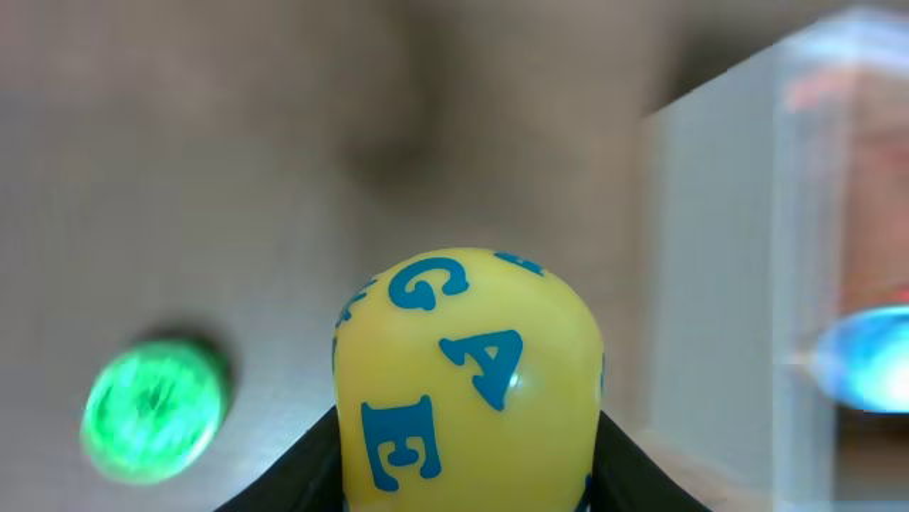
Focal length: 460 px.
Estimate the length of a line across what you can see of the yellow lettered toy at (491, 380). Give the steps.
Physical size ≈ 4.4 cm
Edges: (334, 380), (601, 380)
Size in pixels = 601 - 334 = 267 px
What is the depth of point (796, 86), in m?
0.18
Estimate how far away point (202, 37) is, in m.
0.23
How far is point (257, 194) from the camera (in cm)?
23.2
